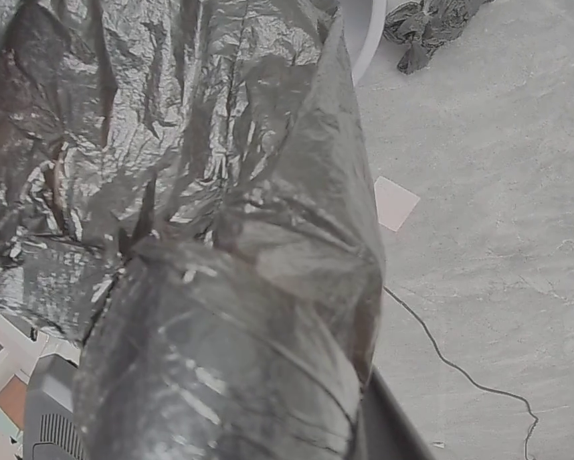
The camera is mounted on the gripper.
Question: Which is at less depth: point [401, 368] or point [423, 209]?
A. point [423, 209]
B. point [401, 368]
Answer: A. point [423, 209]

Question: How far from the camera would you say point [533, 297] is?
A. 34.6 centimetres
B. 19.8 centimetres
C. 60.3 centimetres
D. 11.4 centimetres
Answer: C. 60.3 centimetres

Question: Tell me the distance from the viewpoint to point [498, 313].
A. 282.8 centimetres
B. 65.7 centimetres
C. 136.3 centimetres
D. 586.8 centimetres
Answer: B. 65.7 centimetres

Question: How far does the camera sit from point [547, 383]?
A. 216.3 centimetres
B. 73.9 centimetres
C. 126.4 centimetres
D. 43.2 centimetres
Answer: B. 73.9 centimetres

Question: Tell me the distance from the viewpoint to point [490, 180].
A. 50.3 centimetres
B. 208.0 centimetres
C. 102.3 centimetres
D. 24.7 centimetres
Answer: A. 50.3 centimetres

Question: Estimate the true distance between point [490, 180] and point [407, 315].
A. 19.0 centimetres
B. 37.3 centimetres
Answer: B. 37.3 centimetres

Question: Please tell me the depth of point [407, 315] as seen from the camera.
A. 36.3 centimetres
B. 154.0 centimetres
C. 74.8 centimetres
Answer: C. 74.8 centimetres

